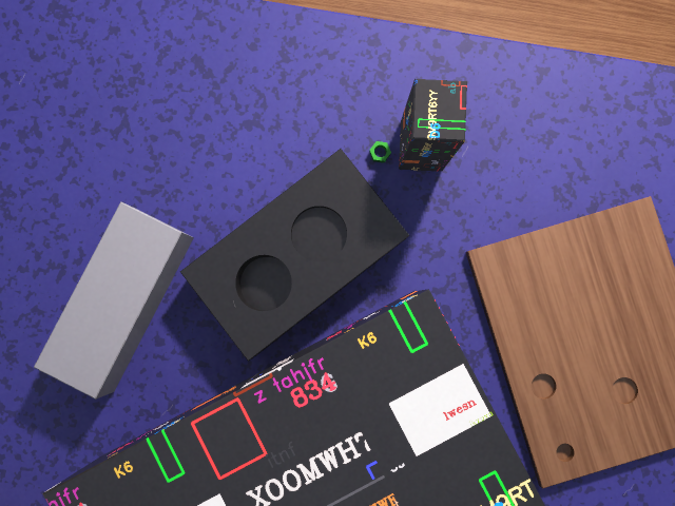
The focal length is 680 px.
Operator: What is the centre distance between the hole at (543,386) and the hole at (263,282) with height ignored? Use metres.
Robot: 0.194
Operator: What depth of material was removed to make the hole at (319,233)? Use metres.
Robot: 0.007
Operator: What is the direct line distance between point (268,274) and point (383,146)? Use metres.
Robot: 0.117
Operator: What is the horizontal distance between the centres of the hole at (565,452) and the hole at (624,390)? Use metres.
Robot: 0.057
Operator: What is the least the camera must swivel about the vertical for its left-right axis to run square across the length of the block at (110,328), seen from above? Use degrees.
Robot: 31
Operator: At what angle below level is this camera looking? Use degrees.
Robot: 86
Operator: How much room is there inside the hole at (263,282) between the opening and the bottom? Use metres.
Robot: 0.021
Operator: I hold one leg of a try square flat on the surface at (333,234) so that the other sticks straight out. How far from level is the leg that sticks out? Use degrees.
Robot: 90
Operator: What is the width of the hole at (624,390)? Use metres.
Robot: 0.017
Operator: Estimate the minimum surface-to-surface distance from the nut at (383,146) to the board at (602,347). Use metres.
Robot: 0.082
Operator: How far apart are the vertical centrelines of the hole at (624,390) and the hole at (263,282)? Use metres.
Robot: 0.246
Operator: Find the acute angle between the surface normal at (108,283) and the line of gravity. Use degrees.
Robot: 0
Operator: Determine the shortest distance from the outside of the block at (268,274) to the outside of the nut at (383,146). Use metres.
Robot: 0.016
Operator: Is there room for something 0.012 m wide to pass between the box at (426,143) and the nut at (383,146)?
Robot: No.
